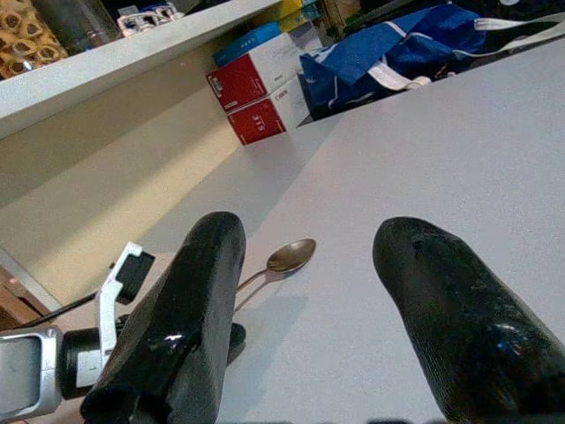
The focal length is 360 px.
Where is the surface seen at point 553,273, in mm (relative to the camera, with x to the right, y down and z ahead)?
(176, 43, 231)

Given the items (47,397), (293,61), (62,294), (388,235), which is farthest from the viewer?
(293,61)

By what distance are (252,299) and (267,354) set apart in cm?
8.1

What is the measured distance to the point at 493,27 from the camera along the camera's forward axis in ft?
2.23

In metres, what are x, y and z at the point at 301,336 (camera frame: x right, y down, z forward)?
(0.015, 0.106, 0.294)

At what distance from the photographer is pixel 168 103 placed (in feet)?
2.69

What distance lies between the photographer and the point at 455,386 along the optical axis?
0.06 meters

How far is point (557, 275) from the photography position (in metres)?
0.23

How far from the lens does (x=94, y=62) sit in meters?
0.52

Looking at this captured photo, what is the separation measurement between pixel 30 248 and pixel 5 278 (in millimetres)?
57

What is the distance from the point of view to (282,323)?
31.9cm

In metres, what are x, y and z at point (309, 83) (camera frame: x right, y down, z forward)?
(0.065, -0.304, 0.870)

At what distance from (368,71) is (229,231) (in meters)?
0.75

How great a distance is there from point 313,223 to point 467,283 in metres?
0.37

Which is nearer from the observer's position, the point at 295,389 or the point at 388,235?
the point at 388,235

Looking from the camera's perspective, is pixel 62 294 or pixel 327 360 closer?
pixel 327 360

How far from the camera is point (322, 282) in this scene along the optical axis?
1.108ft

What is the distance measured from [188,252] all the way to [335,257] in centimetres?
29.5

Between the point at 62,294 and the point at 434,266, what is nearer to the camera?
the point at 434,266

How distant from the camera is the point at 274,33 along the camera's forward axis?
857mm

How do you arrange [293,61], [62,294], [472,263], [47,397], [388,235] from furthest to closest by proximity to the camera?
[293,61]
[62,294]
[47,397]
[388,235]
[472,263]

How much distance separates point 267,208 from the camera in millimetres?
540

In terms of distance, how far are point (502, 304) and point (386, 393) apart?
0.19m
